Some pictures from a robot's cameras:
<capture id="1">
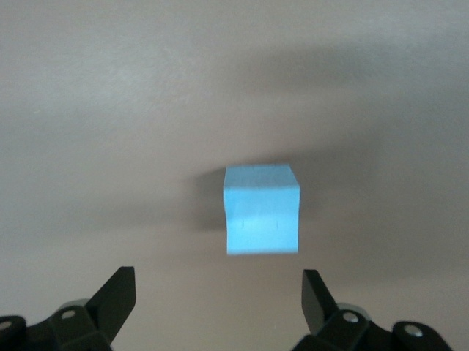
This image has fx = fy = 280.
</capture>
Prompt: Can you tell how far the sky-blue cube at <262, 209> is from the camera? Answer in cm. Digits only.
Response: 22.0

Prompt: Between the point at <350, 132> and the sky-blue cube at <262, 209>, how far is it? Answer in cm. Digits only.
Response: 11.7

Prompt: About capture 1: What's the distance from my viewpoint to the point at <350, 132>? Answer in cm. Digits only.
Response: 26.2

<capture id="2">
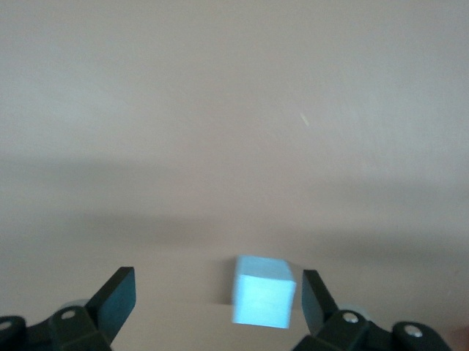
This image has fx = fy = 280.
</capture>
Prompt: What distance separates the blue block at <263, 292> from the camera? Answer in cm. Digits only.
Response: 31.9

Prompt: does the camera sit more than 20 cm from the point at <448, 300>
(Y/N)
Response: Y

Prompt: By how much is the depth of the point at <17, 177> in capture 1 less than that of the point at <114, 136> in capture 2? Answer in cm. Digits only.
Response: 7.5

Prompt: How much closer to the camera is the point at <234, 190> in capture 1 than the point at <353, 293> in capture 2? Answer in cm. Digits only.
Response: 15.8

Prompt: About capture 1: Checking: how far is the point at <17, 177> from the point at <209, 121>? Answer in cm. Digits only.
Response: 19.6

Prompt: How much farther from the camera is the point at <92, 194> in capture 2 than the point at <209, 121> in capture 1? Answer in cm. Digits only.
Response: 9.9

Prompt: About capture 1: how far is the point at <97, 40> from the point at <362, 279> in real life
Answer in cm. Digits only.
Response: 35.4

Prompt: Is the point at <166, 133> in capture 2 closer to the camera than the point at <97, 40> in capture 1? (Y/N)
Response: N

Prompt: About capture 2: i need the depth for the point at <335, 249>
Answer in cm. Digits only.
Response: 36.7

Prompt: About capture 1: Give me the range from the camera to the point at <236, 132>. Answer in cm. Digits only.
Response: 26.2

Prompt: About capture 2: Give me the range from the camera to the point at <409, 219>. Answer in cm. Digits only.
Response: 36.4

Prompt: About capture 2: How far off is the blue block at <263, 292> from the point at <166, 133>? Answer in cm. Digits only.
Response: 22.0

